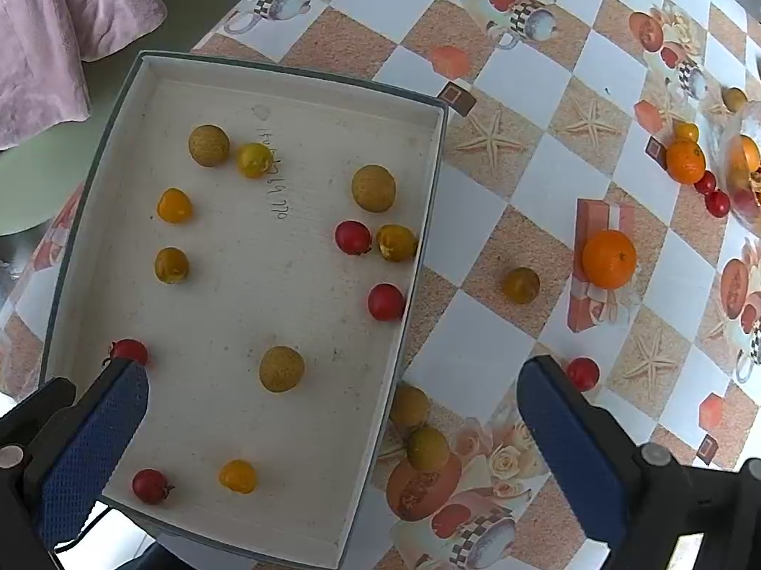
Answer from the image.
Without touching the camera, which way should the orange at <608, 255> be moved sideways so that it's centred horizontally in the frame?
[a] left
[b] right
a

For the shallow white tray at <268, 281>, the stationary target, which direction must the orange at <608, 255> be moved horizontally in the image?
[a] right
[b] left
b

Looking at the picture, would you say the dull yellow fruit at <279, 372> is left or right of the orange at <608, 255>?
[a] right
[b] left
b

